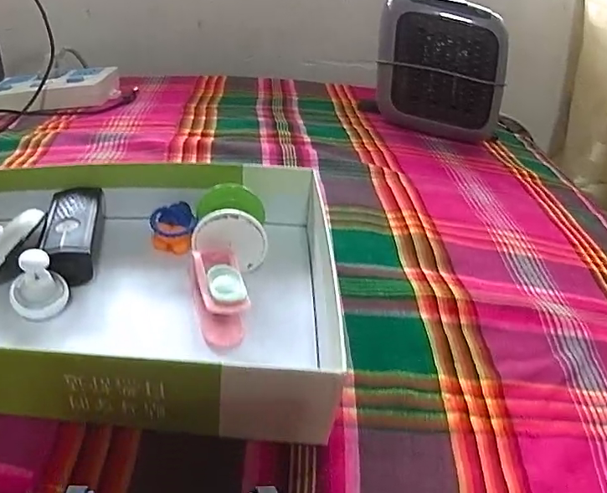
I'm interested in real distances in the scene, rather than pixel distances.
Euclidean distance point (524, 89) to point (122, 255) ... 65.1cm
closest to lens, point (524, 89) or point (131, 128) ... point (131, 128)
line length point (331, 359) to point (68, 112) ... 40.1cm
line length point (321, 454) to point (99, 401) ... 7.7cm
